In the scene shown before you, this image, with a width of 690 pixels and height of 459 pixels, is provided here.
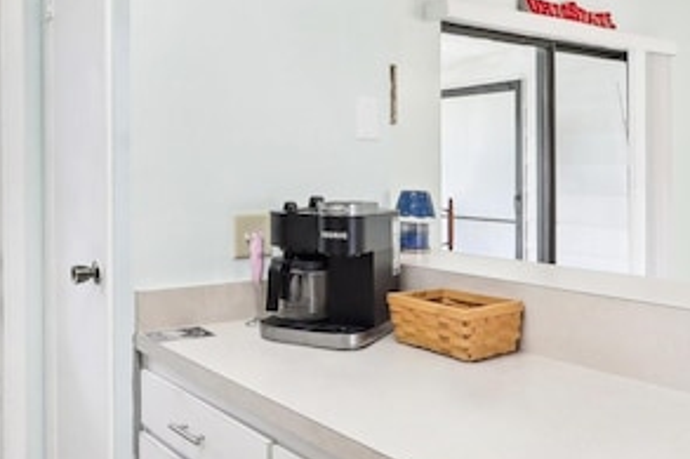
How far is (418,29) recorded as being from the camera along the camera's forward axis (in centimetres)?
331

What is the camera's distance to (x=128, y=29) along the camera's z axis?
1.73 meters

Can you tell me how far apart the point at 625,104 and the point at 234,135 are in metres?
3.13

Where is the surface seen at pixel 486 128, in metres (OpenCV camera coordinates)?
(0.72, -0.54, 3.97)

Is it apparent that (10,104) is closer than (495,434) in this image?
No

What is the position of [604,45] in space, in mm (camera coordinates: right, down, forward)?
(1358, -988, 4091)

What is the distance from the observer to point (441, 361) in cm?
163

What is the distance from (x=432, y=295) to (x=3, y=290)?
4.33 ft

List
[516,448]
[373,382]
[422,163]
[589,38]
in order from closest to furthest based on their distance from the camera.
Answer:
[516,448]
[373,382]
[422,163]
[589,38]

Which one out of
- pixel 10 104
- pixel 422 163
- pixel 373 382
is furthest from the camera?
pixel 422 163

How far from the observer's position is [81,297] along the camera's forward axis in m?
2.03

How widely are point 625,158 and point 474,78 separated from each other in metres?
1.18

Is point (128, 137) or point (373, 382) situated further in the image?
point (128, 137)

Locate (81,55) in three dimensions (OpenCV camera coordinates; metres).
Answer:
(-0.74, -0.49, 1.97)

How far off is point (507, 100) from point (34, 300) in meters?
2.65

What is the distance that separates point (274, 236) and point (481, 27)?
2168 millimetres

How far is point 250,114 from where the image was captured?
6.33 ft

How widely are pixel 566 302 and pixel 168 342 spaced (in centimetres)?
89

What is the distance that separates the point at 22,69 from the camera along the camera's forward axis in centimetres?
218

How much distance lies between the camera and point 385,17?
2189mm

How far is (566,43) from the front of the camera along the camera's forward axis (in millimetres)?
4053

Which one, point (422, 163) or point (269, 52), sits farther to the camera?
point (422, 163)

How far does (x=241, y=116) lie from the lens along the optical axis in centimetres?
191
